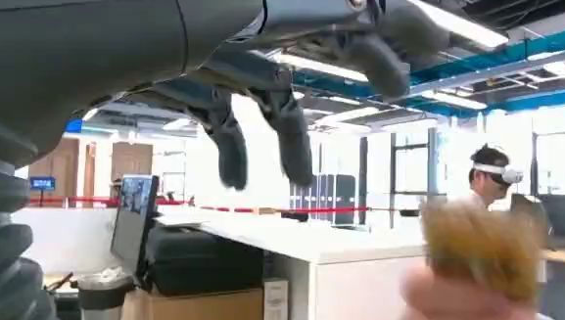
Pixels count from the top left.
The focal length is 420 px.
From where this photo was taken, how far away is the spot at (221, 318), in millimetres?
854
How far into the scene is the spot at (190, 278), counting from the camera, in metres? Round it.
0.84
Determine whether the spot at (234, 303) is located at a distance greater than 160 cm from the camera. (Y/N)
N.
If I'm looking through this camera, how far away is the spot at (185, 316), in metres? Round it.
0.82
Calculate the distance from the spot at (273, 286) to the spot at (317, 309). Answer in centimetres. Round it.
41
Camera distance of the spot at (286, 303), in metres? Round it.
0.92
